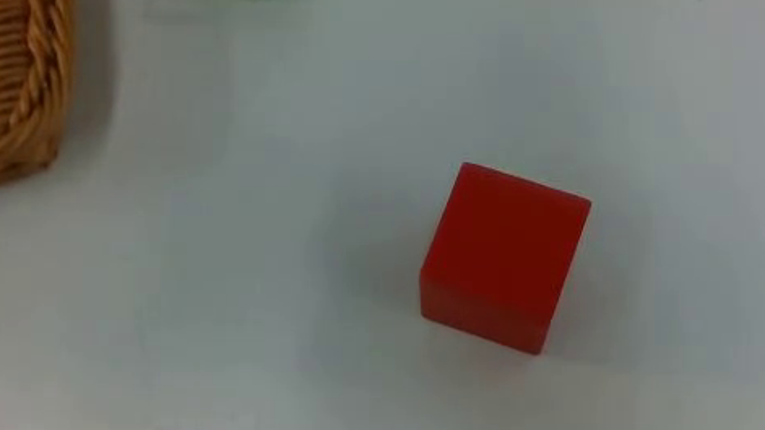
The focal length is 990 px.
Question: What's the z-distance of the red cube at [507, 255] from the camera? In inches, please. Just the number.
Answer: 13.5

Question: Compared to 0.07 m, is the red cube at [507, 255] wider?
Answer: no

